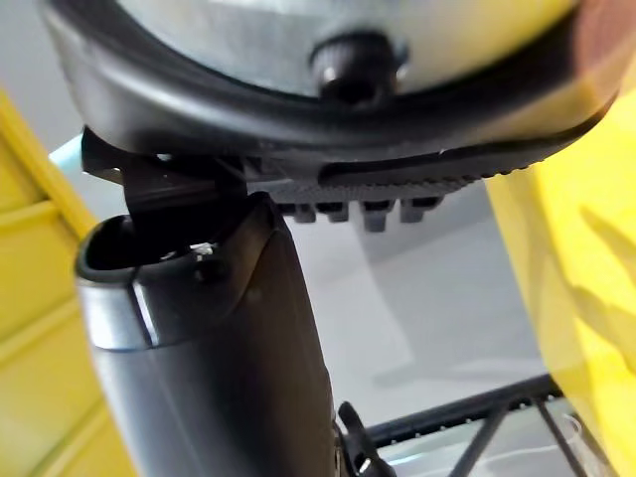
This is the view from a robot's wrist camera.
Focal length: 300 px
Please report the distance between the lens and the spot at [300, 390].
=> roughly 7cm
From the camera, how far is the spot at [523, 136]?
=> roughly 6cm
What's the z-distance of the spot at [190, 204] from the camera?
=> roughly 7cm
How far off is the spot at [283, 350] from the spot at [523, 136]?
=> roughly 7cm
